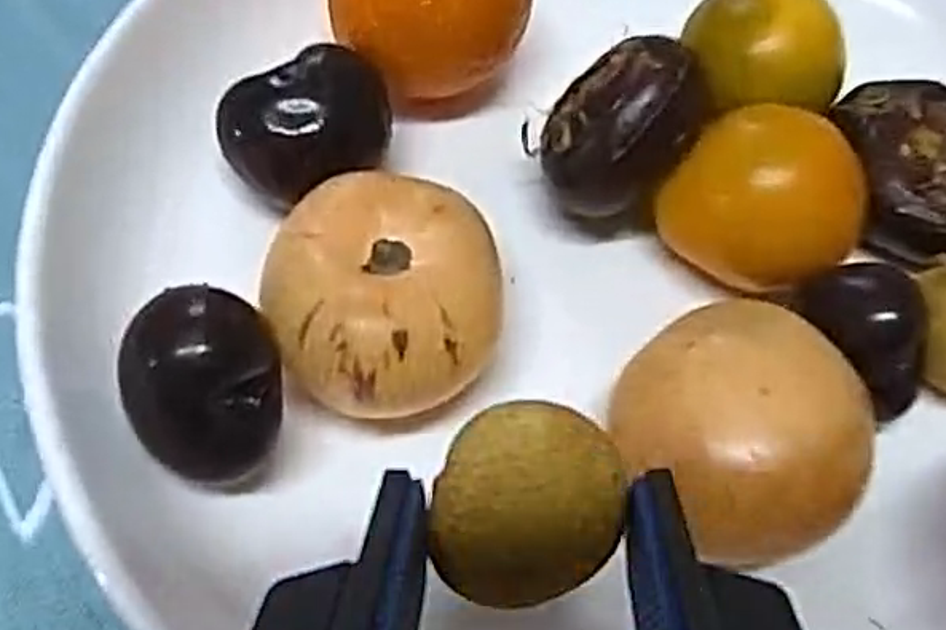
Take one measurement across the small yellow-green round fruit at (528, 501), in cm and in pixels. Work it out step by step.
Physical span ~ 2.7 cm
Edges: (519, 610), (537, 400)
Span in pixels = sqrt((537 - 519)**2 + (610 - 400)**2) = 211 px
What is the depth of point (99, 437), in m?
0.147
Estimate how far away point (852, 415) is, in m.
0.155
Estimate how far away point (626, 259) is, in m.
0.207
